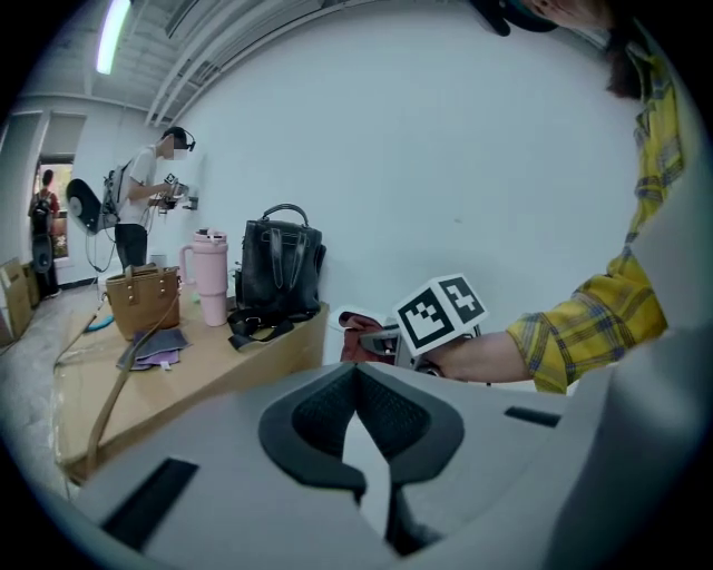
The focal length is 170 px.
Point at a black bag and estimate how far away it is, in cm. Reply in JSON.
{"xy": [283, 254], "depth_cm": 43.5}
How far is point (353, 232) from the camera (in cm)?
58.6
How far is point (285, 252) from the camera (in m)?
0.45
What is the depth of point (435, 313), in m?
0.16
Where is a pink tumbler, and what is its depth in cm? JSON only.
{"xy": [208, 246], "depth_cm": 33.0}
